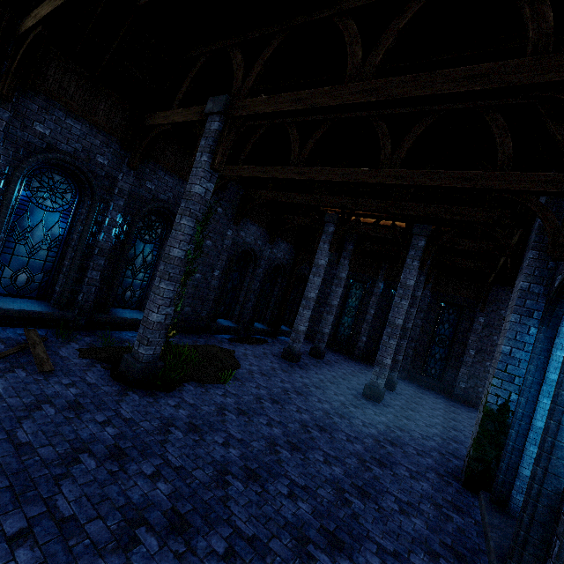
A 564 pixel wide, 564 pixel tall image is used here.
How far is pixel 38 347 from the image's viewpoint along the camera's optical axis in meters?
6.49

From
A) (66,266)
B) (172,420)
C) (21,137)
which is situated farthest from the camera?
(66,266)

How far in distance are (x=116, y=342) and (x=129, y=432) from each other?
4.75m

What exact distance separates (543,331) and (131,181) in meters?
11.0

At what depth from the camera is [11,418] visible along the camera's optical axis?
429cm

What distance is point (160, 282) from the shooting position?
21.9 feet

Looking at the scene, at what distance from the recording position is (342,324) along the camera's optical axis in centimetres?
2078

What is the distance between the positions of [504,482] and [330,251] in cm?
994

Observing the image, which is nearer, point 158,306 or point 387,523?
point 387,523

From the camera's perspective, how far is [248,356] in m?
11.8

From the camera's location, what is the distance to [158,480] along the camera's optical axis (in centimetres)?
397

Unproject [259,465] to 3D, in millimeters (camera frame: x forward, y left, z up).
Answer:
(4988, 398, -3250)

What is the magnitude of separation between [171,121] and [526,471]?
36.0 ft

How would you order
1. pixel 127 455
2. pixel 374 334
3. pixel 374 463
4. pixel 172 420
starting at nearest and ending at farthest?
1. pixel 127 455
2. pixel 172 420
3. pixel 374 463
4. pixel 374 334

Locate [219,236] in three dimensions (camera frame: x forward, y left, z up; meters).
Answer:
(12.63, 2.78, 2.03)

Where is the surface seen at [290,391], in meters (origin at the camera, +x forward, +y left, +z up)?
(9.20, -0.27, -3.58)

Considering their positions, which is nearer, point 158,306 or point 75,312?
point 158,306

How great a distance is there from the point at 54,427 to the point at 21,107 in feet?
23.8

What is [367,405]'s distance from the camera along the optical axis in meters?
10.2

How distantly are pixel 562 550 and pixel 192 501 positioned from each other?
394cm

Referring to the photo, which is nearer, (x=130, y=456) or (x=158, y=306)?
(x=130, y=456)

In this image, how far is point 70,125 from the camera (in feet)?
24.5

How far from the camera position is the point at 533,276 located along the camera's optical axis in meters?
6.51
